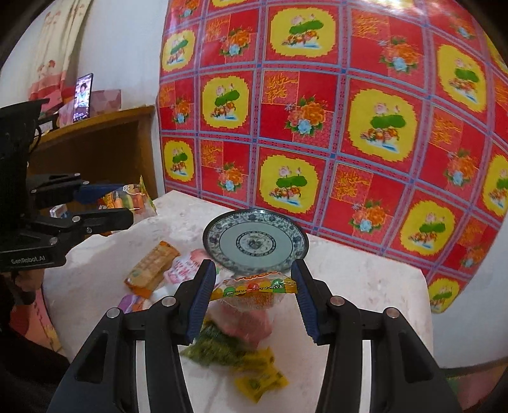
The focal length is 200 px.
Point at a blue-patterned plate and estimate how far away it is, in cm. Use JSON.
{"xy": [254, 243], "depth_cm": 32.7}
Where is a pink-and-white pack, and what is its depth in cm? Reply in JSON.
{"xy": [183, 270], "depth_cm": 23.0}
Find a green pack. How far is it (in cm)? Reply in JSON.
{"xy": [219, 346], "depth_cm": 14.1}
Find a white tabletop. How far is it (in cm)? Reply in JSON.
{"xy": [365, 286], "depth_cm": 24.8}
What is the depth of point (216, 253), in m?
0.289
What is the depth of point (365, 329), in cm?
5.9
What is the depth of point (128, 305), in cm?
18.1
